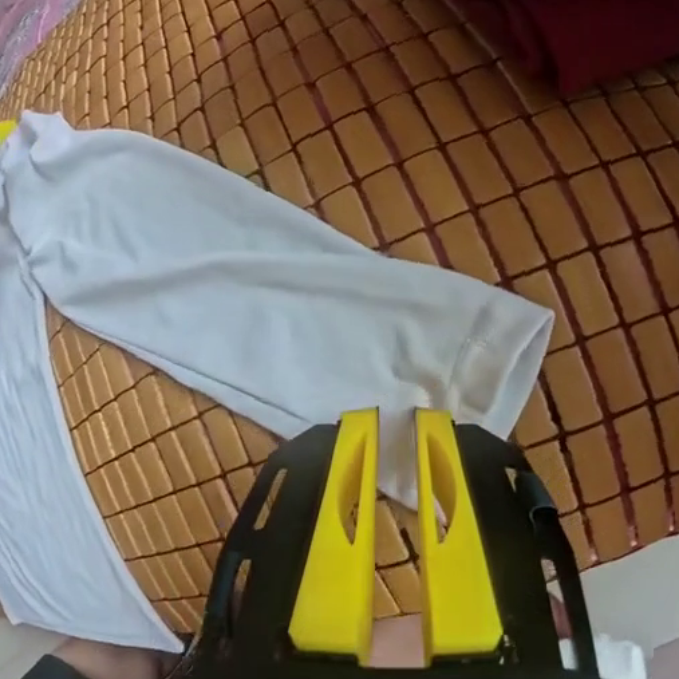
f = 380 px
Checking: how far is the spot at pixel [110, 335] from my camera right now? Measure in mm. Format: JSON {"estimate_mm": 285}
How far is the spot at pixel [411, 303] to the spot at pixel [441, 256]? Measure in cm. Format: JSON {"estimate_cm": 3.1}
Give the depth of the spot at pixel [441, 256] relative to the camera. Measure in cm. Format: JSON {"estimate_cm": 20.2}
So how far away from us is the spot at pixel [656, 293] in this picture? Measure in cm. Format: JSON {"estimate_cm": 15.8}
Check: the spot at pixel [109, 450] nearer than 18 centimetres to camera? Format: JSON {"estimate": false}
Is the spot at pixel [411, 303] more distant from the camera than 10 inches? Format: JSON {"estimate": false}
